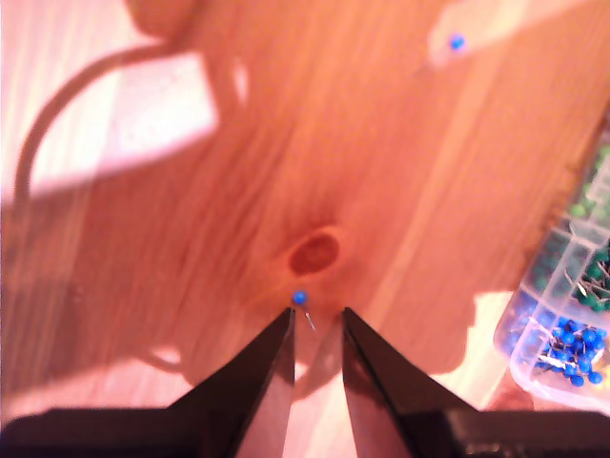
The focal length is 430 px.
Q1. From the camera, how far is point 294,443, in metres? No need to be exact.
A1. 0.15 m

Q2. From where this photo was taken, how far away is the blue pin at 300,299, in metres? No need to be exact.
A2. 0.13 m

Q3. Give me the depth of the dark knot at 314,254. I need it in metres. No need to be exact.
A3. 0.13 m

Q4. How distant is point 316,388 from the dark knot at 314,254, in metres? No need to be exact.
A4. 0.05 m

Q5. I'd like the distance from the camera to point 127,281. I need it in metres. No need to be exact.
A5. 0.13 m

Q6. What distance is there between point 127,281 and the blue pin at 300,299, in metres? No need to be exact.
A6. 0.05 m

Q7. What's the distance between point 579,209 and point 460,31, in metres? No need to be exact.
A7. 0.06 m

